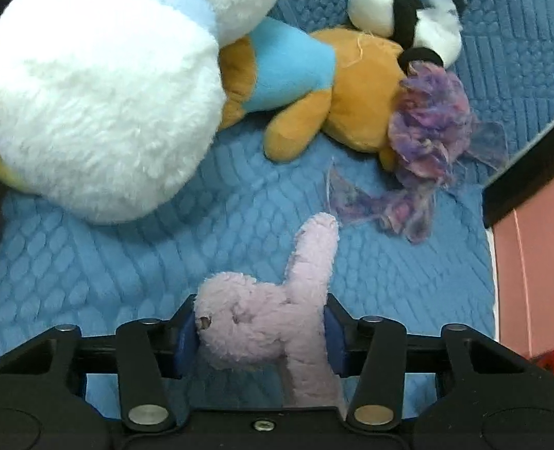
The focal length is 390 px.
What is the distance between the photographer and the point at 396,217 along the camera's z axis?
0.278 meters

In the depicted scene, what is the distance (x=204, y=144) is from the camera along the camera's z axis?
148 mm

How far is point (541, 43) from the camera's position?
0.899ft

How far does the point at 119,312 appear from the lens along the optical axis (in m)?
0.175

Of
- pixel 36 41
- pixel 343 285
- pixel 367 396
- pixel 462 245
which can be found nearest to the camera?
pixel 367 396

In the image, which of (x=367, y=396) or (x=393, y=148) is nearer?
(x=367, y=396)

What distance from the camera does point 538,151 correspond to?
1.095 feet

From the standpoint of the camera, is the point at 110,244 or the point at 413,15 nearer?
the point at 110,244

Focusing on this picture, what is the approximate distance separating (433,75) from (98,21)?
0.235 m

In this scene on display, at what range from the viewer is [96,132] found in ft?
0.369

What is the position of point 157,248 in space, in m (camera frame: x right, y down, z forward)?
(-0.064, 0.013, 0.201)

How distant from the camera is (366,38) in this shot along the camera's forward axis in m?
0.284

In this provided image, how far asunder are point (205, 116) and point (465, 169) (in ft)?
1.087

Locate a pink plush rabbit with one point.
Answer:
[259,324]

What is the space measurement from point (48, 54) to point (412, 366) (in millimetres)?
141

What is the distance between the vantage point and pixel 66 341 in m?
0.083

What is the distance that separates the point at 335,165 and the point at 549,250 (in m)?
0.215

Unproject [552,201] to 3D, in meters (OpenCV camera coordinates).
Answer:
(0.275, -0.021, 0.316)
